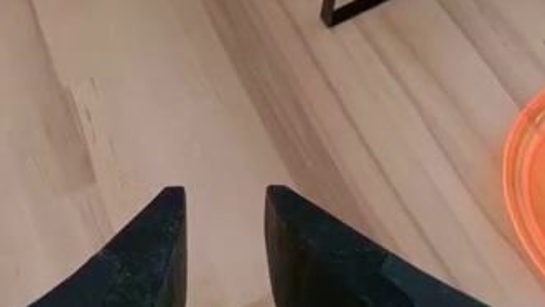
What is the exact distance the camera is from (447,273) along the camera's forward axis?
1.045ft

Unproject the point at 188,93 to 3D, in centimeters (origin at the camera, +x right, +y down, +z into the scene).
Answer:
(-5.6, -4.0, 34.9)

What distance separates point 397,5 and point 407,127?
0.295 feet

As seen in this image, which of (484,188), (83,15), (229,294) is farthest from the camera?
(83,15)

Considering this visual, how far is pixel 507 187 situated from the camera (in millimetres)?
332

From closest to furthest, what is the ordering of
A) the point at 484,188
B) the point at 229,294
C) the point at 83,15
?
the point at 229,294
the point at 484,188
the point at 83,15

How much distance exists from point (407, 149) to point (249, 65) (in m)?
0.112

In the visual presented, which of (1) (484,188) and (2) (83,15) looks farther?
(2) (83,15)

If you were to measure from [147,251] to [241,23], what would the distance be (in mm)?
312

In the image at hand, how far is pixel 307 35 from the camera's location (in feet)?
1.203

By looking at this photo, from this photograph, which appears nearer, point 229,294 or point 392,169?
point 229,294

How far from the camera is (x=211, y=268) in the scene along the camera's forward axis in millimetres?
312

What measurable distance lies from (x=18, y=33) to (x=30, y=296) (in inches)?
7.31

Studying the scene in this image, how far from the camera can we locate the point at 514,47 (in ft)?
1.210

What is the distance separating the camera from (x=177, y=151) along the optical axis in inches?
13.21

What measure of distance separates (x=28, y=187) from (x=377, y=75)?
0.773 feet

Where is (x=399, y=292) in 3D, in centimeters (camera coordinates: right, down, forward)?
(1.5, 1.7, 6.9)

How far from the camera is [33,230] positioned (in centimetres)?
31.4

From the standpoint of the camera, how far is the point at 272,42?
14.35 inches

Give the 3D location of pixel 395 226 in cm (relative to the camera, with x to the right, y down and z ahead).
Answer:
(6.8, 4.1, 32.6)

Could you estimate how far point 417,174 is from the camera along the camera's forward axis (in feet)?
1.105

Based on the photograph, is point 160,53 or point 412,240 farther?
point 160,53

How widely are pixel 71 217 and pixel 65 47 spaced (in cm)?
12.4
